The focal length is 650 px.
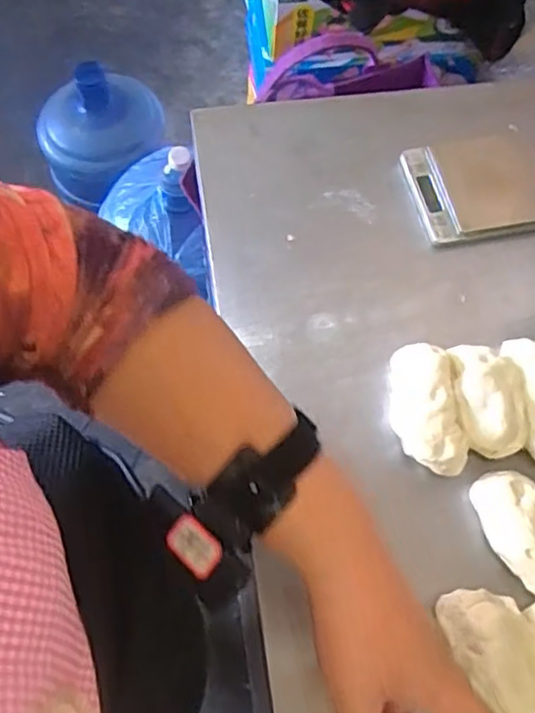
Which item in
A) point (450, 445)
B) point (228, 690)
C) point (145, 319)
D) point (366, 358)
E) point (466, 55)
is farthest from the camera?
point (228, 690)

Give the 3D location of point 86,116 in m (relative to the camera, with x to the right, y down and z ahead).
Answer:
(-0.324, -0.430, 1.099)

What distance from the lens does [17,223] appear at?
27.7 centimetres

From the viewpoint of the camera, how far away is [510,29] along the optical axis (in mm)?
940

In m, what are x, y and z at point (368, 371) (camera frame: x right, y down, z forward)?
(0.084, 0.010, 0.549)

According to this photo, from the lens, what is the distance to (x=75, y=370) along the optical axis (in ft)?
1.050

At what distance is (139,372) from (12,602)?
11.7cm

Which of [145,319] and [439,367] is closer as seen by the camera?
[145,319]

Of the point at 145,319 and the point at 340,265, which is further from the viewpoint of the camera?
the point at 340,265

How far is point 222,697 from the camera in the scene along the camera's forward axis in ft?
3.838

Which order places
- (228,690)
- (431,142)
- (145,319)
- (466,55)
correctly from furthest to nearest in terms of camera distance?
(228,690) > (466,55) > (431,142) > (145,319)

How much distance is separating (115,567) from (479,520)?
26.8 cm

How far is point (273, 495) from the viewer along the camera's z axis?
13.24 inches

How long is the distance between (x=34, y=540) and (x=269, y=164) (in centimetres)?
45.3

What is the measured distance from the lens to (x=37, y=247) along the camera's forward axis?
0.282m

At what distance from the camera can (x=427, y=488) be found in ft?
1.745

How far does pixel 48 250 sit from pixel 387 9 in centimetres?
73.9

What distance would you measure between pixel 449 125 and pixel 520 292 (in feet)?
0.598

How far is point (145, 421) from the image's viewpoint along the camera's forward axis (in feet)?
1.094

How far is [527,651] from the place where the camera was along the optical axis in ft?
1.493

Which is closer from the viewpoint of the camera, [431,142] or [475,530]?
[475,530]

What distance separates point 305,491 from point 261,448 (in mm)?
30

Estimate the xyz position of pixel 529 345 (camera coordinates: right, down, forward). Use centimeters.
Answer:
(21.7, -1.2, 54.7)
